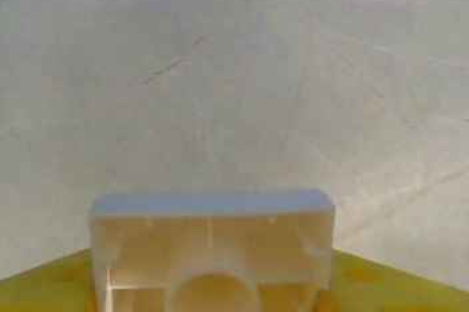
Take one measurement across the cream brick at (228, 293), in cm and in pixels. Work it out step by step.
Actual size ≈ 3.1 cm
Opposite edges: (97, 293), (319, 293)
Size in the image = 319 − 97 = 222 px
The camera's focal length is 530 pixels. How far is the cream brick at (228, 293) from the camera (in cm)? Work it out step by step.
Distance = focal length × actual size / size in the image = 530 × 3.1 / 222 = 7.4 cm
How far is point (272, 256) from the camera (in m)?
0.071
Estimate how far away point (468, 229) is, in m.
0.119
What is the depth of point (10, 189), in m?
0.112
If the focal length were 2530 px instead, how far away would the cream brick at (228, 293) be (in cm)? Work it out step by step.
Distance = focal length × actual size / size in the image = 2530 × 3.1 / 222 = 35.3 cm
